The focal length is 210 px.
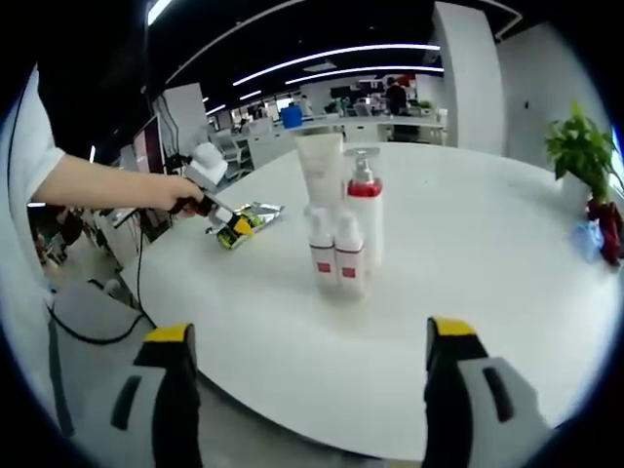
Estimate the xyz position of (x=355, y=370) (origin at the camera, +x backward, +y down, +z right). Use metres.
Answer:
(-0.169, 0.140, 0.046)

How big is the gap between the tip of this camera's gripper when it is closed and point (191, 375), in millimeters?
92

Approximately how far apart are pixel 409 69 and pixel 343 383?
607.9cm

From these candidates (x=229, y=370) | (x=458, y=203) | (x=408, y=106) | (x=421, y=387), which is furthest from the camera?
(x=408, y=106)

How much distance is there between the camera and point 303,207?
0.49 metres

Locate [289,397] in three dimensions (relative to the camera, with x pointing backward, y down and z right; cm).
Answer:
(-15.4, 16.5, -2.1)

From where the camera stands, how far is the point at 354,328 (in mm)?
213

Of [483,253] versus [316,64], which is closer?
[483,253]

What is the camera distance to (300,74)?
4367 millimetres

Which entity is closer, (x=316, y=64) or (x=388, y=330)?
(x=388, y=330)

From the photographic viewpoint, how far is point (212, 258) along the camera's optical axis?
1.233 feet

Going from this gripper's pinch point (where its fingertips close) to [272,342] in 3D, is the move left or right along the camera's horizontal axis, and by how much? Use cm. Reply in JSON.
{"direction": "left", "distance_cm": 5.5}

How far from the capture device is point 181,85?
3.09 metres

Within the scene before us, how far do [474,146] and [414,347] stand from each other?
275.4cm

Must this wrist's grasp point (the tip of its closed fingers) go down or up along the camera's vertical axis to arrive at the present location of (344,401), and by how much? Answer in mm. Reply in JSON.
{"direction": "down", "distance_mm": 105}

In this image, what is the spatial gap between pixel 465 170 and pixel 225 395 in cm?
85.2

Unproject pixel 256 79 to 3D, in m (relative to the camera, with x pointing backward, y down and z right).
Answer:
(-4.188, -4.076, -1.414)

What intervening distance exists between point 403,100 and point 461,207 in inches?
151.87

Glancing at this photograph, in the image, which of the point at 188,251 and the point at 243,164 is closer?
the point at 188,251

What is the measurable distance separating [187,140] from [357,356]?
4729 mm

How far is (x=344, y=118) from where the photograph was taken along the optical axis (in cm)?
277.6

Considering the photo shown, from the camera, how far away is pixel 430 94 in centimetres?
354.9

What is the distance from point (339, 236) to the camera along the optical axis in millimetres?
203

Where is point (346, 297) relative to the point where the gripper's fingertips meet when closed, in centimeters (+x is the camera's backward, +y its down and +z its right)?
(-12.5, 2.9, 3.6)

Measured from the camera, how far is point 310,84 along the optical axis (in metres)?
4.54

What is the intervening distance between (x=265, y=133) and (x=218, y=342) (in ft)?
10.01

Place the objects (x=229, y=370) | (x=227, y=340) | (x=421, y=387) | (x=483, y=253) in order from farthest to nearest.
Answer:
1. (x=483, y=253)
2. (x=227, y=340)
3. (x=229, y=370)
4. (x=421, y=387)
